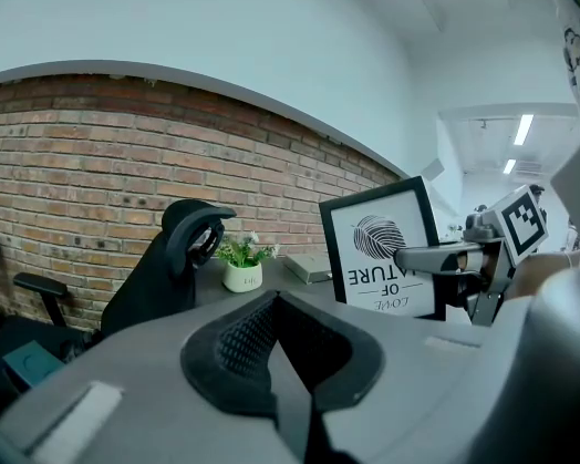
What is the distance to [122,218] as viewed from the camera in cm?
43.3

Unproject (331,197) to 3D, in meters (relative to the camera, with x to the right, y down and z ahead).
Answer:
(0.245, -0.198, 0.957)

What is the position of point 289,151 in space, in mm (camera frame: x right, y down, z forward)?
(2, -382, 736)

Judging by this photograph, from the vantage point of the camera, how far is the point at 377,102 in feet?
2.65

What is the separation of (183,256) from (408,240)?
329 millimetres

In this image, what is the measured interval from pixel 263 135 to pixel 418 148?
4.980ft

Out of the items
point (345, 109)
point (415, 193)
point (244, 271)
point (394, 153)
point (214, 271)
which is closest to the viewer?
point (415, 193)

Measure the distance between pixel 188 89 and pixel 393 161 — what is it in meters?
1.28

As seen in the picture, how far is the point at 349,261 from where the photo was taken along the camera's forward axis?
22.8 cm

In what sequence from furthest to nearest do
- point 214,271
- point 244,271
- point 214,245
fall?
point 214,271 → point 244,271 → point 214,245

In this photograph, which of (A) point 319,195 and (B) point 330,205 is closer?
(B) point 330,205

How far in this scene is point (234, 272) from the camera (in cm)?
46.6

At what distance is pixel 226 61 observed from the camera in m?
0.37

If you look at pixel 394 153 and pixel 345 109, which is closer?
pixel 345 109

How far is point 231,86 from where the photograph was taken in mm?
425

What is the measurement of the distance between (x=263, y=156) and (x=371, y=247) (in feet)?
2.03

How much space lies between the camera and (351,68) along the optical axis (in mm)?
638

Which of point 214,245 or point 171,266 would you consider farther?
point 214,245

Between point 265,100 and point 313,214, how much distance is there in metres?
0.60

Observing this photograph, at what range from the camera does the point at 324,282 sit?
0.64 metres

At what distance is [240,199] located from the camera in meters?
0.67

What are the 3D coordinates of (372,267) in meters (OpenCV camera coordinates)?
(0.110, 0.049, 0.215)

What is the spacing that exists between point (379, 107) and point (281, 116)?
668 mm
